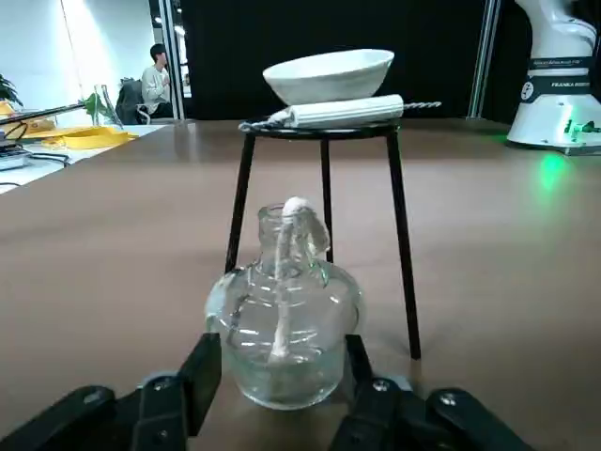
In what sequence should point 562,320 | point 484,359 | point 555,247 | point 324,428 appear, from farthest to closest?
point 555,247
point 562,320
point 484,359
point 324,428

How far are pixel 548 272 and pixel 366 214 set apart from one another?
0.620ft

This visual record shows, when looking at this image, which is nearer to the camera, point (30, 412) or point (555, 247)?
point (30, 412)

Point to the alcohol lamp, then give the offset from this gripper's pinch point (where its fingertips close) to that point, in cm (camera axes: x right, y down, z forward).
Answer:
(286, 330), offset (0.2, -1.0, -0.7)

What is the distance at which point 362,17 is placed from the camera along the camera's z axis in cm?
128.8

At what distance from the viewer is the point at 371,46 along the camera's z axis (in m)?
1.322

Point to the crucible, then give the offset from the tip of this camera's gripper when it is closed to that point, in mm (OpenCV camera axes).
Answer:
(330, 77), offset (21, -120, 8)

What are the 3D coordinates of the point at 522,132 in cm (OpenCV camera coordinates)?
(49.1, -22.0, 80.4)

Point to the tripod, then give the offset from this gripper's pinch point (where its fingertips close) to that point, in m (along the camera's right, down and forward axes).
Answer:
(401, 217), offset (0.059, -0.057, 0.031)

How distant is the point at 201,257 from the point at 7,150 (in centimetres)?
67.4

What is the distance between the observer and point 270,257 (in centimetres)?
15.7

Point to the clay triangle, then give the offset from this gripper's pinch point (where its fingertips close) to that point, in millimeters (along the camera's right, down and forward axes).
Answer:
[342, 113], offset (27, -105, 11)

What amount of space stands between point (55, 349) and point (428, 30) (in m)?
1.484

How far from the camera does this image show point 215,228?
0.389m

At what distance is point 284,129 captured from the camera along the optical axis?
0.167 m

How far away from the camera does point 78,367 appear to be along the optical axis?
0.661ft

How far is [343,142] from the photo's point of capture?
898mm

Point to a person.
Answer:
(156,86)

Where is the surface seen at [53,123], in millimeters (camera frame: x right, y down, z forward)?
(-704, -303, 1020)

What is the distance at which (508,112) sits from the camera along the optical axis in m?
1.240

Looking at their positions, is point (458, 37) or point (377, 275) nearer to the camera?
point (377, 275)

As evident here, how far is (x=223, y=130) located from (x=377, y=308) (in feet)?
3.286
